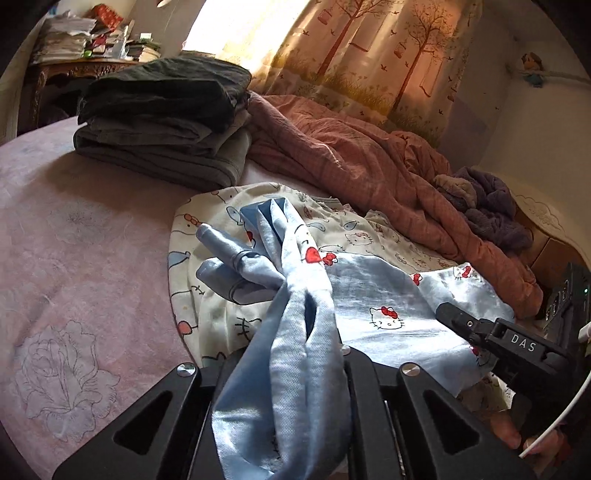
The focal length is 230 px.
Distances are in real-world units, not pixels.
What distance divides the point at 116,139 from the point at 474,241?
777 mm

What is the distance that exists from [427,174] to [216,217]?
86.9 cm

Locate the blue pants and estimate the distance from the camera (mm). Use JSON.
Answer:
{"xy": [292, 332], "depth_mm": 85}

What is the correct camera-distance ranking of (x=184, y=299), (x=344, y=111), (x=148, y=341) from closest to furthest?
(x=148, y=341)
(x=184, y=299)
(x=344, y=111)

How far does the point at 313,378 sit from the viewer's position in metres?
0.07

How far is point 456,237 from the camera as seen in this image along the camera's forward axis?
489mm

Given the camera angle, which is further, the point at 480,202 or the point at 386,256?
the point at 480,202

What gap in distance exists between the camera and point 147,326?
0.361 feet

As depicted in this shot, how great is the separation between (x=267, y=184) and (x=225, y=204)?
0.09m

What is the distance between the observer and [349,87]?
1.03 m

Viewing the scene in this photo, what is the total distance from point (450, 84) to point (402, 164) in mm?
1252

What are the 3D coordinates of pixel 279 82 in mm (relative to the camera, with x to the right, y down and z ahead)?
(-84, -920, 1034)

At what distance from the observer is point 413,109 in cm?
109.5

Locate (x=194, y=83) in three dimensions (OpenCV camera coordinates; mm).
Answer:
(-122, -199, 204)

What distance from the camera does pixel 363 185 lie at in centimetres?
44.1

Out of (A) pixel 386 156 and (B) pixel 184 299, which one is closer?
(B) pixel 184 299

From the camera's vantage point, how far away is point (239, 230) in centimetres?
20.7

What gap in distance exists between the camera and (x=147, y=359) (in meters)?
0.10
